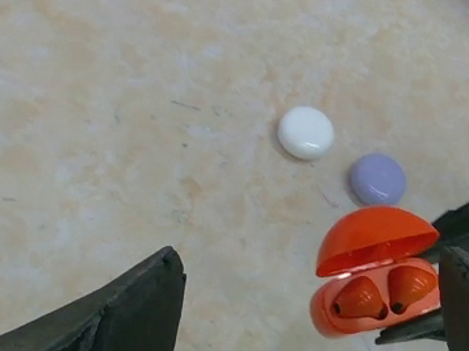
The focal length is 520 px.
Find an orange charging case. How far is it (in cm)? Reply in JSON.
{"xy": [382, 287], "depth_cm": 18.0}
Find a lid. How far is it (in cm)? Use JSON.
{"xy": [376, 234], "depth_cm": 17.0}
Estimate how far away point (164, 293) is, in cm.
13.0
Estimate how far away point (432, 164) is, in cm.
48.9
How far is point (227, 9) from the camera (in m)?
0.495
